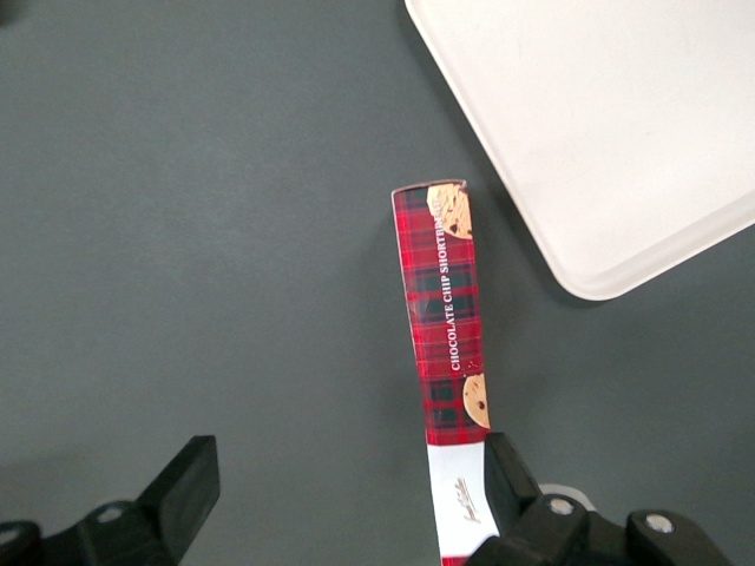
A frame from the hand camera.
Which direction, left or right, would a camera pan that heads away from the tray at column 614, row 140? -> Left.
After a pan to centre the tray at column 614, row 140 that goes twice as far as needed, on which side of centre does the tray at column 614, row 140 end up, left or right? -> Left.
